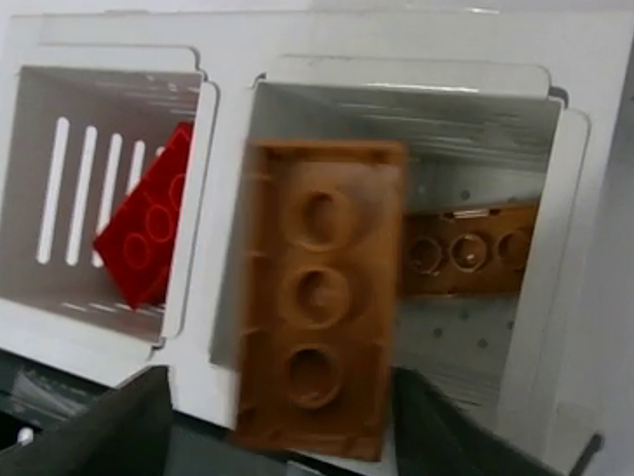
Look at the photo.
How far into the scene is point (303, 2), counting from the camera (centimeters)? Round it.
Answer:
32 cm from the camera.
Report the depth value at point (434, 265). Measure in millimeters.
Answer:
Looks like 245 mm.
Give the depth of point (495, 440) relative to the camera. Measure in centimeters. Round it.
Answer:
Approximately 10 cm.
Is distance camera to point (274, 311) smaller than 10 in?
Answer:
Yes
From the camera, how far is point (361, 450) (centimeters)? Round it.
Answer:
I'd estimate 14 cm.
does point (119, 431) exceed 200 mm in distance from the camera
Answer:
No
